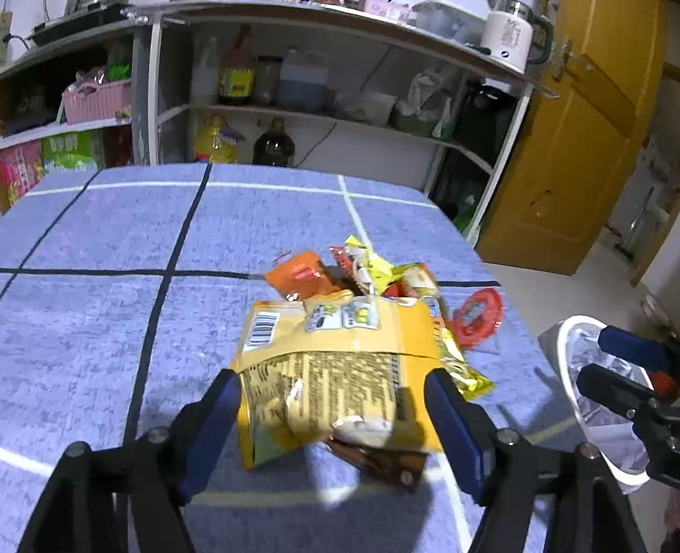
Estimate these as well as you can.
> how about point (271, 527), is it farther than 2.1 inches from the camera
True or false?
True.
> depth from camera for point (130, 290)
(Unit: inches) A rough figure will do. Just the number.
7
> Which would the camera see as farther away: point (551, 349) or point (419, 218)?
point (419, 218)
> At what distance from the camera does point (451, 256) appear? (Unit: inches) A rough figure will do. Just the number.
12
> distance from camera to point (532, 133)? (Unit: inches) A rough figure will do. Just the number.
32
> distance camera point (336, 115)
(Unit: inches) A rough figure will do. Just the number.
37
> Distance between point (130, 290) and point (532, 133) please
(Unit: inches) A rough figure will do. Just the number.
45
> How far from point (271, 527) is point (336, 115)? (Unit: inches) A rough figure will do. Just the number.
42
